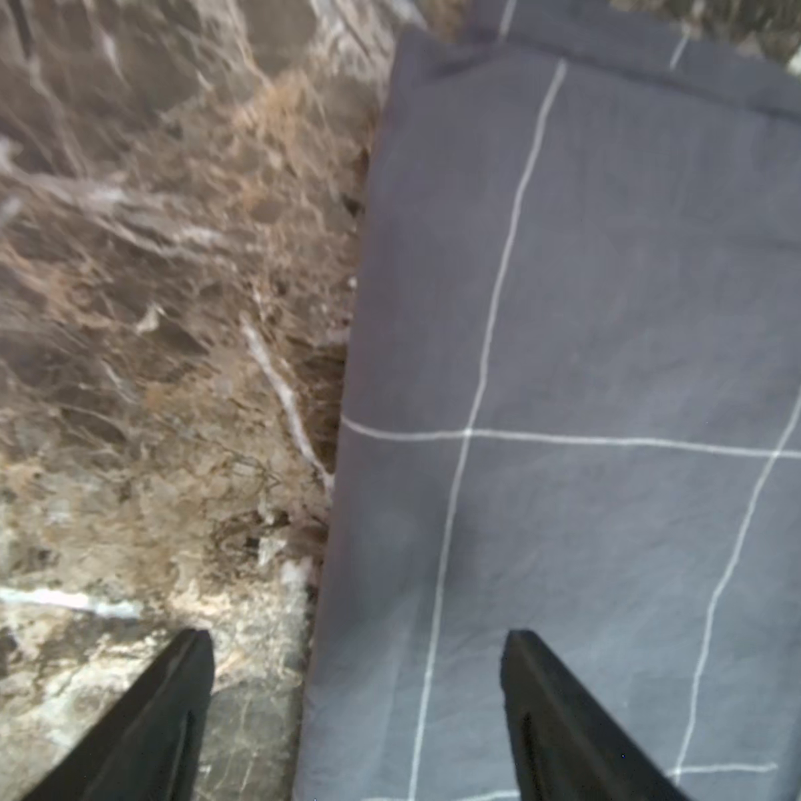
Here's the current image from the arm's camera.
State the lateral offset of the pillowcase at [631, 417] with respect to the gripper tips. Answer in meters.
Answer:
0.067 m right
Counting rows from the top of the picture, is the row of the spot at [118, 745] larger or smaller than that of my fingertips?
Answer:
larger
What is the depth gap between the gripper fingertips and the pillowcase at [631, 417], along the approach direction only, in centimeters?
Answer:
3.4 cm
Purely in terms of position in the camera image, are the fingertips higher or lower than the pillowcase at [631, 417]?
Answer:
lower
